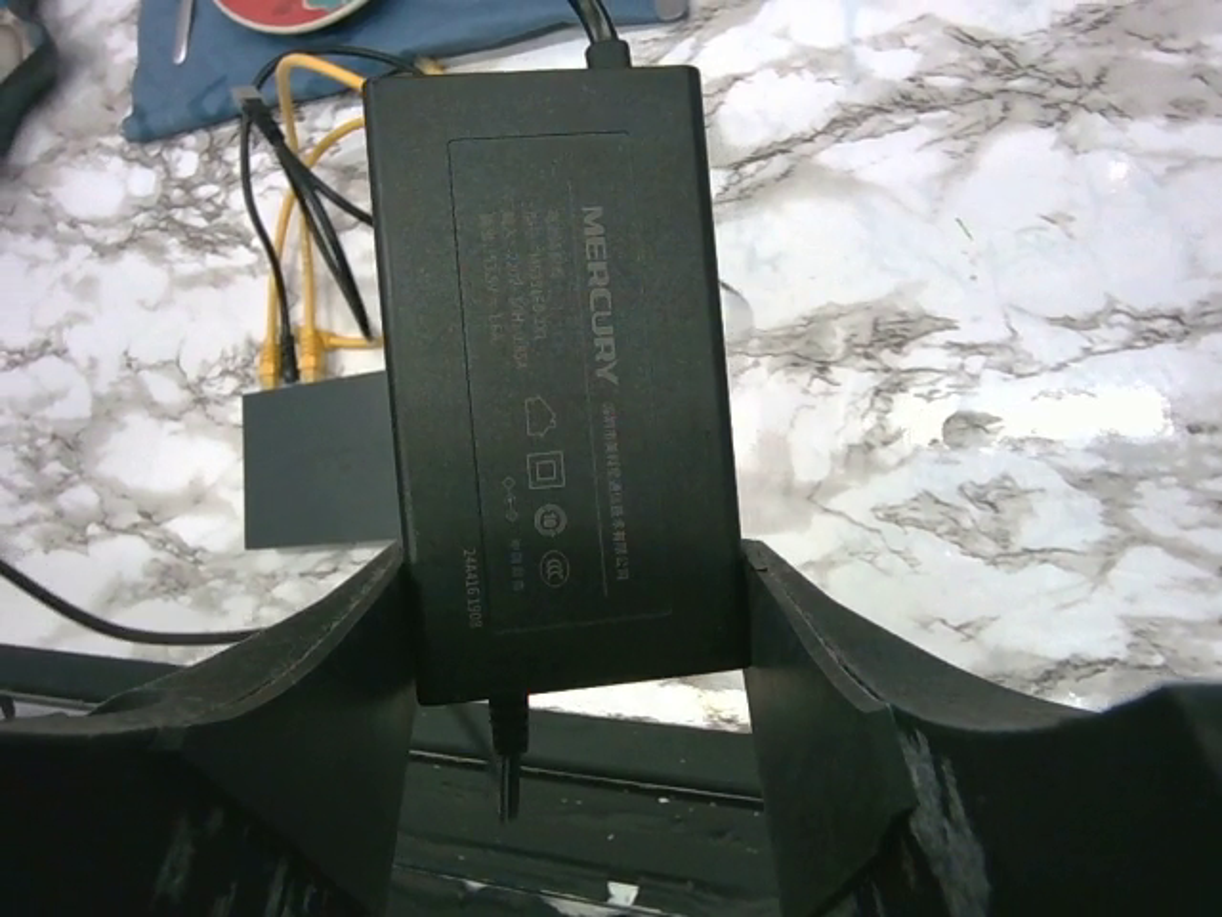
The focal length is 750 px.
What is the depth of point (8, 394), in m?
0.585
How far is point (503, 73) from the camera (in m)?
0.121
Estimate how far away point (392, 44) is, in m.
0.474
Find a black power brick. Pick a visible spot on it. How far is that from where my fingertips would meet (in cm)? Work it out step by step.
Where the fingertips would meet: pixel (585, 561), depth: about 14.9 cm
Black power brick: pixel (545, 211), depth: about 12.2 cm
Forward = object depth - fingertip depth = 12.2 - 14.9 = -2.7 cm
Right of the fingertips: about -0.6 cm
Down from the fingertips: about -6.1 cm
Total distance = sqrt(forward^2 + right^2 + down^2) = sqrt((-2.7)^2 + (-0.6)^2 + (-6.1)^2) = 6.7 cm
